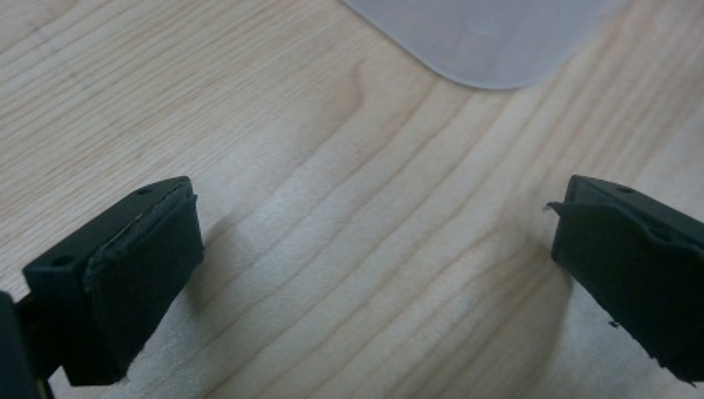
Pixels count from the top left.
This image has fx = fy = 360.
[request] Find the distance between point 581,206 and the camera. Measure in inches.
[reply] 3.0 inches.
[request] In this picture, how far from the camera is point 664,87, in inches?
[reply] 4.6 inches.
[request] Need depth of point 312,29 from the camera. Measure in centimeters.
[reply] 12.6 centimeters.
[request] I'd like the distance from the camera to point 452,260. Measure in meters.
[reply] 0.096 meters.
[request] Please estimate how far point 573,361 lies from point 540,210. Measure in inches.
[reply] 1.5 inches.
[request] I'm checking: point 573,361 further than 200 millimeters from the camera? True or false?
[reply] False.
